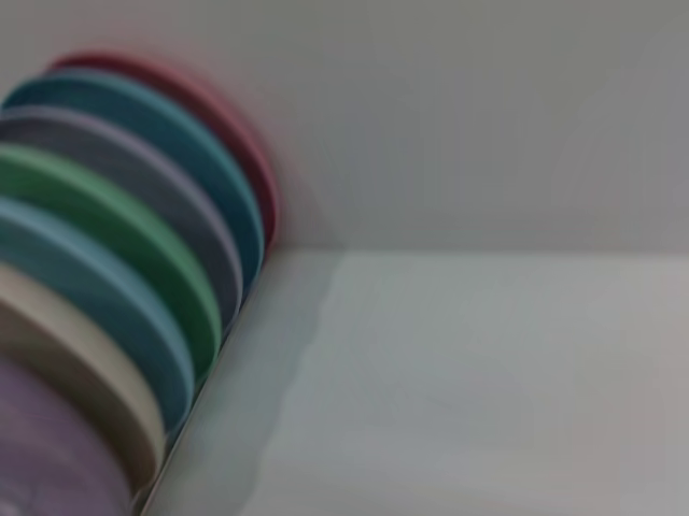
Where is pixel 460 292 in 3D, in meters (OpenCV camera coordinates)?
(0.070, 0.021, 0.418)

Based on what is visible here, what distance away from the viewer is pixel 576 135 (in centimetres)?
36.1

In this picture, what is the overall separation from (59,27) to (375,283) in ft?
0.831

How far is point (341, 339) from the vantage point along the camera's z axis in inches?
16.61

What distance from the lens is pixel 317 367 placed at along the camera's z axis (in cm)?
41.2

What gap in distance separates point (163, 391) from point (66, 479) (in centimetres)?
7.3

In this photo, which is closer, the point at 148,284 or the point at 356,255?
the point at 148,284

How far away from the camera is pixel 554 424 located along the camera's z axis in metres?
0.333

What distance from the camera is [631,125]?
0.348 m

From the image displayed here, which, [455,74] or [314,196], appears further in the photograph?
[314,196]

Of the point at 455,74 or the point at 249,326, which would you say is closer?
the point at 455,74

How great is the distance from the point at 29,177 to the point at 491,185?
25.7 cm

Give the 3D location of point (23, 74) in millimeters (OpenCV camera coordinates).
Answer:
(-221, -124, 442)

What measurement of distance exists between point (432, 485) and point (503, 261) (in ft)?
0.520

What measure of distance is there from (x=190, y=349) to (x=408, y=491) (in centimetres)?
14.4

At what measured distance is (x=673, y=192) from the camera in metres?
0.369

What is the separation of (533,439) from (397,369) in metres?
0.090

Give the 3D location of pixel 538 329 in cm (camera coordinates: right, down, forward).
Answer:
(10.8, 4.0, 37.8)

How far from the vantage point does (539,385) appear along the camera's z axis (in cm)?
35.2

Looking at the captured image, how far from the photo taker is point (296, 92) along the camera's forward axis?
1.279 ft

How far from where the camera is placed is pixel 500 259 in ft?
1.403
